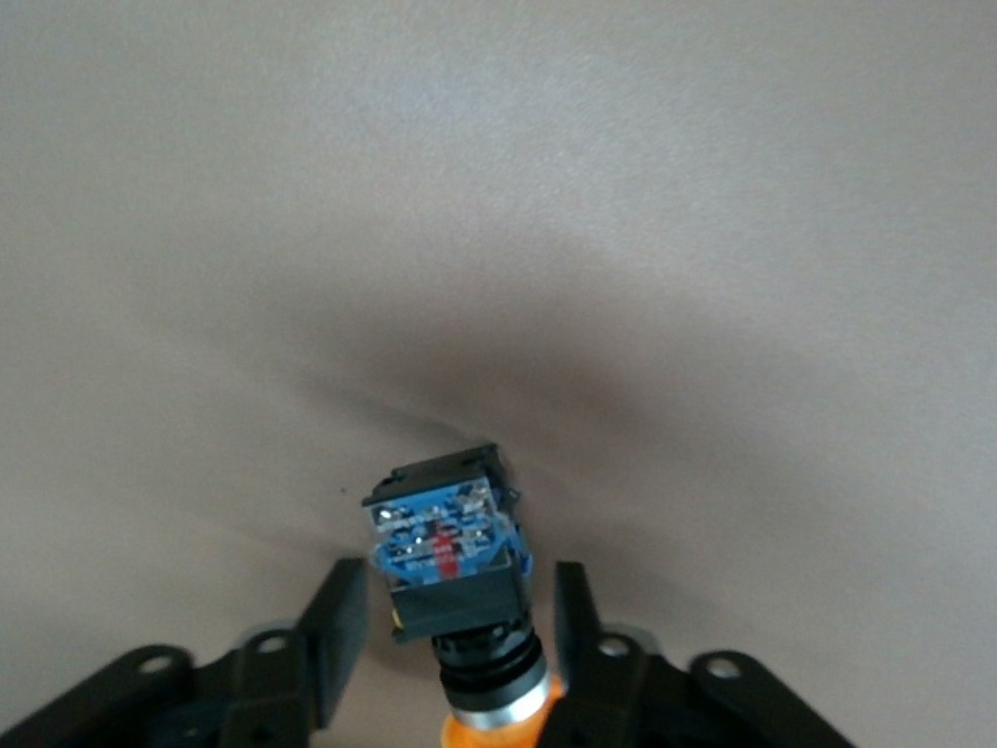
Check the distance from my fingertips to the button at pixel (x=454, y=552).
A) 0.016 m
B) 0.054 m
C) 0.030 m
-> C
